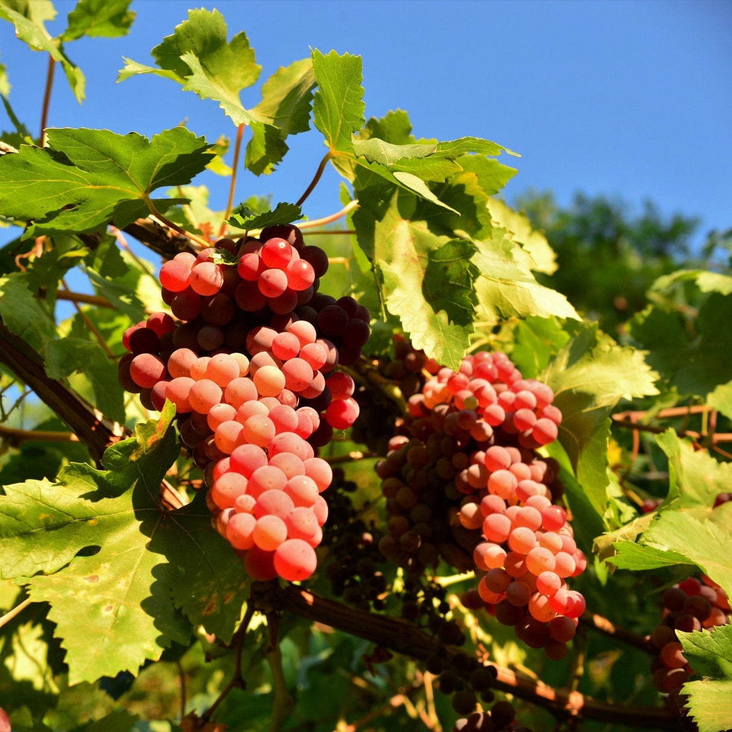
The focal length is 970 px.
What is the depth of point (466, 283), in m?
0.475
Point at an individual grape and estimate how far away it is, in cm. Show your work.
Location: (295, 560)
Opposite edges: (294, 581), (296, 539)
Size in the image = sqrt((296 - 294)^2 + (581 - 539)^2) = 42 px
Physical size: about 1.5 cm
Depth = focal length * physical size / size in the image = 970 * 1.5 / 42 = 34.6 cm
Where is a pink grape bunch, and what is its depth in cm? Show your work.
Location: (253, 386)
Opposite edges: (233, 240), (283, 577)
Size in the image = sqrt((283 - 233)^2 + (577 - 240)^2) = 341 px
Physical size: about 14.4 cm
Depth = focal length * physical size / size in the image = 970 * 14.4 / 341 = 41.0 cm
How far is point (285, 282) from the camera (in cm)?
41.2
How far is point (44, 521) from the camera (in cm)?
40.4
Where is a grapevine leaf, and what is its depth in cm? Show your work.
Location: (594, 401)
Opposite edges: (596, 324), (596, 509)
Size in the image = 509 - 324 = 185 px
Physical size: about 10.1 cm
Depth = focal length * physical size / size in the image = 970 * 10.1 / 185 = 53.0 cm
